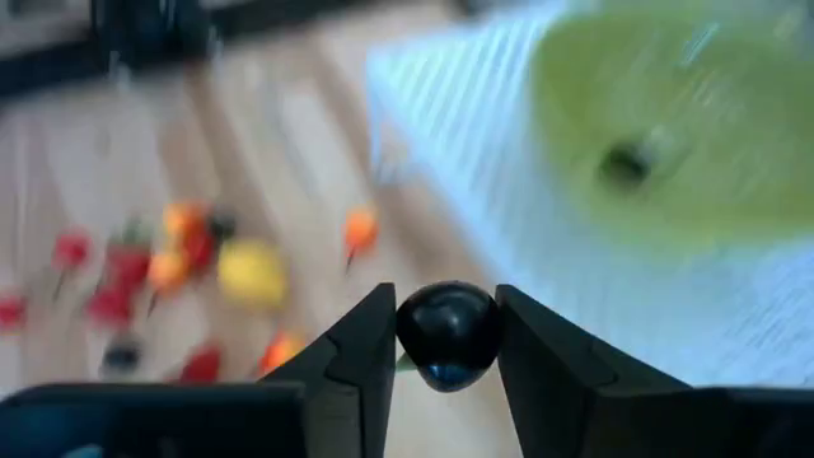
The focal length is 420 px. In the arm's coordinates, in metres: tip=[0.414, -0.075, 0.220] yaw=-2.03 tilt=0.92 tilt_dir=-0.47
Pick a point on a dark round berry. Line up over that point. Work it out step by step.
Dark round berry: at (444, 333)
Going straight down, the gripper lands at: (447, 300)
Offset right in the picture ≈ -0.002 m
Offset up in the picture ≈ -0.013 m
Picture right, in the arm's axes = (cos(yaw), sin(yaw)) = (cos(-2.03), sin(-2.03)) = (-0.443, -0.896)
Picture up, in the arm's axes = (-sin(yaw), cos(yaw)) = (0.896, -0.443)
Move = offset right * picture right + offset up * picture up = -0.002 * (-0.443, -0.896) + (-0.013) * (0.896, -0.443) = (-0.011, 0.008) m
Goal = tip + move = (0.414, -0.075) + (-0.011, 0.008) = (0.403, -0.067) m
Length of the move = sqrt((-0.011)^2 + 0.008^2) = 0.014 m
Lined up before moving (within 0.02 m)? 0.014 < 0.02, so yes
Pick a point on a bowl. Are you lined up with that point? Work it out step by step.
Bowl: at (688, 127)
Going straight down, the gripper lands at: (447, 300)
Offset right in the picture ≈ 0.153 m
Offset up in the picture ≈ 0.135 m
Picture right, in the arm's axes = (cos(yaw), sin(yaw)) = (cos(-2.03), sin(-2.03)) = (-0.443, -0.896)
Picture up, in the arm's axes = (-sin(yaw), cos(yaw)) = (0.896, -0.443)
Move = offset right * picture right + offset up * picture up = 0.153 * (-0.443, -0.896) + 0.135 * (0.896, -0.443) = (0.053, -0.197) m
Goal = tip + move = (0.414, -0.075) + (0.053, -0.197) = (0.467, -0.272) m
Length of the move = sqrt(0.053^2 + (-0.197)^2) = 0.204 m
Lined up (within 0.02 m)? 0.204 >= 0.02, so no
